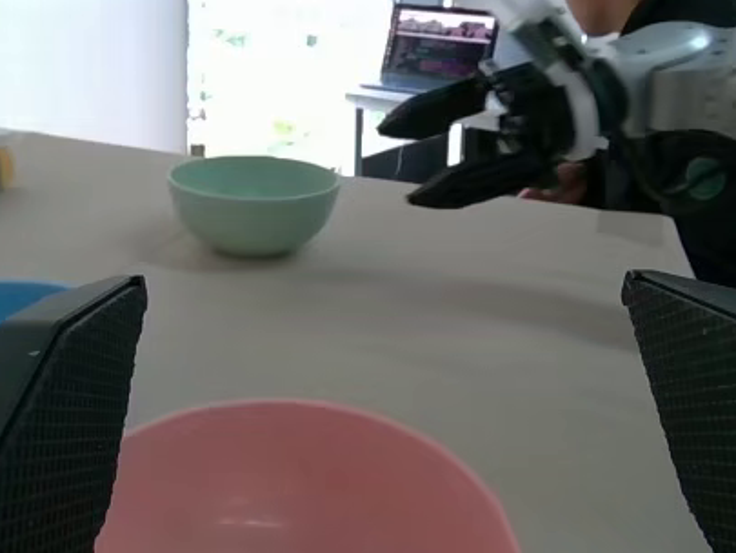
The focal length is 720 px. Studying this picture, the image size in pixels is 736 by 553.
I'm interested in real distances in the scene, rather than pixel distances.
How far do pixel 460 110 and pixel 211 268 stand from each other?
20.3cm

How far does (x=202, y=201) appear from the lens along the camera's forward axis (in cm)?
48.1

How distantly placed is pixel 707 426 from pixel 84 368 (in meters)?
0.071

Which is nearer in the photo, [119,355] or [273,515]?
[119,355]

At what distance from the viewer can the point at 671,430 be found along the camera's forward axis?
96 mm

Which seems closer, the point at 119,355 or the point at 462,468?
the point at 119,355

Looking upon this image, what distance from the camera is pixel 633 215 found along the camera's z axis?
0.698m

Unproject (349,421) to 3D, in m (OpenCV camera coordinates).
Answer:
(-0.007, 0.050, 0.253)

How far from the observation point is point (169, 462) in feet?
0.827

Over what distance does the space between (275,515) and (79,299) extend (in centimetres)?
20.3

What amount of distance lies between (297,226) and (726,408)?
450 millimetres

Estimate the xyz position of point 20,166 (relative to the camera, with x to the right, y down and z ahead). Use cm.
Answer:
(-36.5, -11.5, 73.0)

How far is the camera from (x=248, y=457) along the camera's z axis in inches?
10.40

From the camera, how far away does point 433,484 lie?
9.21 inches

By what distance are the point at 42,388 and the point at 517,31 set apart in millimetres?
413

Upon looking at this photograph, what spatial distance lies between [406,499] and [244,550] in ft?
0.215

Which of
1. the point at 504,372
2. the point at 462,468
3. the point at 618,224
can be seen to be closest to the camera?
the point at 462,468

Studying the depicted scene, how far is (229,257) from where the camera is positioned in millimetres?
530

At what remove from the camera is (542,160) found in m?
0.412

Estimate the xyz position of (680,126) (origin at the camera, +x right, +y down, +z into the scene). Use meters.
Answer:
(0.183, -0.088, 0.428)

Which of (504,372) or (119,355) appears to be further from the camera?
(504,372)

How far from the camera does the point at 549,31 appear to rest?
0.417 metres

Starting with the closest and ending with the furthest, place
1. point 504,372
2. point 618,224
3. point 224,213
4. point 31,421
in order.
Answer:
1. point 31,421
2. point 504,372
3. point 224,213
4. point 618,224
